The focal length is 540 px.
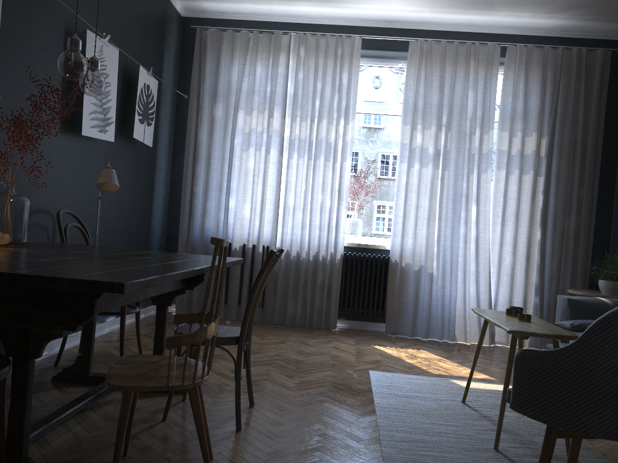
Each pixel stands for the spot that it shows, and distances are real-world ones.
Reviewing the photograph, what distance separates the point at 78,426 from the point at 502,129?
4.25 metres

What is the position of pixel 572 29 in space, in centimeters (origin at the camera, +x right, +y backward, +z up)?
(247, -502, 197)

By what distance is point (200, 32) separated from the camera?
5131 mm

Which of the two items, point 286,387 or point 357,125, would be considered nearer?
point 286,387

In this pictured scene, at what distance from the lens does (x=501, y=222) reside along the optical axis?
4915mm

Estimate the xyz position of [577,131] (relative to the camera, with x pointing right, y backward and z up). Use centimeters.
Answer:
(245, -488, 99)

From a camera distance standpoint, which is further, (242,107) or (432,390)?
(242,107)

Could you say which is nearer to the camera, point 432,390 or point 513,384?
point 513,384

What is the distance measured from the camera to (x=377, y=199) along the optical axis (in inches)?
213

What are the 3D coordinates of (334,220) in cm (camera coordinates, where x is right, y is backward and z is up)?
(24, -508, 18)

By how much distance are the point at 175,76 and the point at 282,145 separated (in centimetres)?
130

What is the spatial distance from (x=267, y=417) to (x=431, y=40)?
12.6 feet

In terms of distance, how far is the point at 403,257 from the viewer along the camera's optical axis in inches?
196

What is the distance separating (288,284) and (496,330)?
78.0 inches

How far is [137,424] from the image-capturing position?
2.34 meters

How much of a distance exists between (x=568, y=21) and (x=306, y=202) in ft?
9.45

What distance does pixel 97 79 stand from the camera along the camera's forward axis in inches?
92.9

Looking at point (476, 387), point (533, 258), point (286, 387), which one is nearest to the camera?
point (286, 387)

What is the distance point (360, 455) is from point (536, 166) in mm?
3634

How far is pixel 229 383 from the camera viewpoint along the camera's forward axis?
3.07m

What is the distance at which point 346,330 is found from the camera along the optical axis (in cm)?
512

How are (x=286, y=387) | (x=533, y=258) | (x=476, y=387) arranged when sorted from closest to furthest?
(x=286, y=387) → (x=476, y=387) → (x=533, y=258)

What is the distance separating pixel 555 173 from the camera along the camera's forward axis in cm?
492
